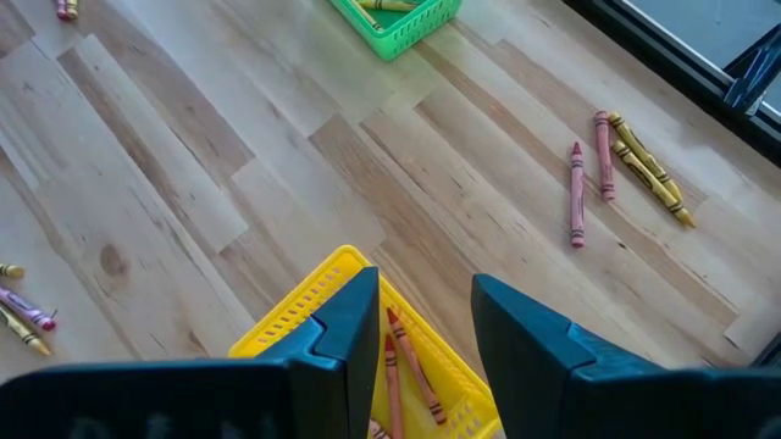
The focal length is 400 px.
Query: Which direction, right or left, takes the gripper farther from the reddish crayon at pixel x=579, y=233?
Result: left
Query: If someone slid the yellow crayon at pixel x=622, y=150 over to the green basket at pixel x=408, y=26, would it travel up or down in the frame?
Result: up
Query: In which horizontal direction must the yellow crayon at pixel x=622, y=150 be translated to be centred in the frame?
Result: left
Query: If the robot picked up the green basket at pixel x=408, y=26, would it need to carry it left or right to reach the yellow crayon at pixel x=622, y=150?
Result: right
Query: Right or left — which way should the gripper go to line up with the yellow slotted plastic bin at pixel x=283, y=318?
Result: left
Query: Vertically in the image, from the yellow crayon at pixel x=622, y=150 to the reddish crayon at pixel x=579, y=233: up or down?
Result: down
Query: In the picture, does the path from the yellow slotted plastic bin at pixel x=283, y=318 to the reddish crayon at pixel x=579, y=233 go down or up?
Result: up
